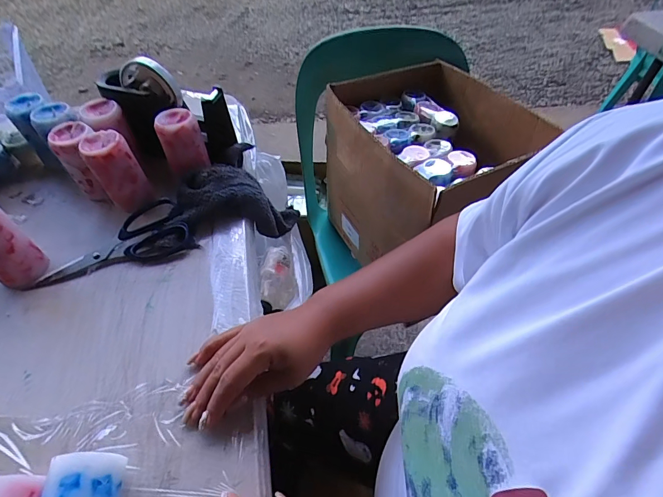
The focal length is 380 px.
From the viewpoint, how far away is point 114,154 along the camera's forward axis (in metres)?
0.45

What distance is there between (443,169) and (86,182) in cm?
50.8

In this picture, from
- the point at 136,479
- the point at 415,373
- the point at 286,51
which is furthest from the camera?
the point at 286,51

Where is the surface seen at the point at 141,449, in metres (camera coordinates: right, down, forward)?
(-0.160, 0.170, 0.323)

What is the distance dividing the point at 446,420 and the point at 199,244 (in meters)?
0.34

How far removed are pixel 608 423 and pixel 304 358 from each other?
0.759 ft

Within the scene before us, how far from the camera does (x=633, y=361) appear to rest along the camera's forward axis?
170mm

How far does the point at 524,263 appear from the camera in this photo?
0.783 ft

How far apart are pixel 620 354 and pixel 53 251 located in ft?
1.81

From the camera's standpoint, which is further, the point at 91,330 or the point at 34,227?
the point at 34,227

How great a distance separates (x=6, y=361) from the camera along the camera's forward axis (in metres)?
0.38

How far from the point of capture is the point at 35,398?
0.35 metres

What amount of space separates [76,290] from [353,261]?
0.56 m

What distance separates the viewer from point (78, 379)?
36.6 centimetres

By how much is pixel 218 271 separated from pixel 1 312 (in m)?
0.23

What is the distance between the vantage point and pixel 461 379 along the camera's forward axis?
240mm

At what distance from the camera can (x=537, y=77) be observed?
87.79 inches

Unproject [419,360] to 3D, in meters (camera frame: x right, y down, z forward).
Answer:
(0.063, 0.080, 0.273)

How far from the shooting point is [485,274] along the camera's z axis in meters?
0.27

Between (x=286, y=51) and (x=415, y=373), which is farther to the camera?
(x=286, y=51)

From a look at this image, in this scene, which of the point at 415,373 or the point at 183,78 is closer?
the point at 415,373

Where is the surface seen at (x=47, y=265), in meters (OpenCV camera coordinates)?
(-0.332, 0.020, 0.448)

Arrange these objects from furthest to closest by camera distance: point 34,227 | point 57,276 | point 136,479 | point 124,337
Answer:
point 34,227
point 57,276
point 124,337
point 136,479
